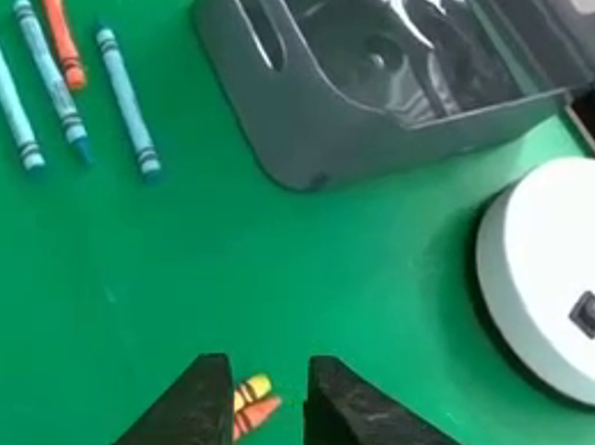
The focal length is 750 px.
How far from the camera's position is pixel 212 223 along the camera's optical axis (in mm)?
338

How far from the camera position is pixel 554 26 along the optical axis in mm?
423

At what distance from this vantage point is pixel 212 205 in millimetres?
342

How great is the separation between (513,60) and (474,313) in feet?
0.531

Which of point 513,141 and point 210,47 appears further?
point 513,141

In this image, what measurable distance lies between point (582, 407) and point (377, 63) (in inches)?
8.03

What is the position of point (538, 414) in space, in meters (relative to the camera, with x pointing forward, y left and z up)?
(0.359, -0.112, -0.090)

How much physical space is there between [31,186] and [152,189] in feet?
0.175

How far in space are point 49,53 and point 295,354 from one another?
175mm

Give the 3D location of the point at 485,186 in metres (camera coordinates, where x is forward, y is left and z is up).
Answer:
(0.411, -0.098, 0.018)

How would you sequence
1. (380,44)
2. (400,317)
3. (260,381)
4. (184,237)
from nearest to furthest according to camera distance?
(260,381), (184,237), (400,317), (380,44)

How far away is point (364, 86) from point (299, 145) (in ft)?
0.303

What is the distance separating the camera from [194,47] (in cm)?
37.9

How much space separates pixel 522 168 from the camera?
426 mm

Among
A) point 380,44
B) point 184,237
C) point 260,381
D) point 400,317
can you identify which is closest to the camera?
point 260,381

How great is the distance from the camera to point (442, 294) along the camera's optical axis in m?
0.369

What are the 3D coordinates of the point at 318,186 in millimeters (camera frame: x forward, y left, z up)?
(358, -9, 16)

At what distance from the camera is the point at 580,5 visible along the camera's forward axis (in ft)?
1.351

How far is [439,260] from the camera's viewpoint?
37.7 centimetres

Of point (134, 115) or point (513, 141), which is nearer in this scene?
point (134, 115)

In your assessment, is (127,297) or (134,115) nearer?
(127,297)

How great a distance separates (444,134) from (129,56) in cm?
15.3

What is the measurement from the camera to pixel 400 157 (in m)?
0.356
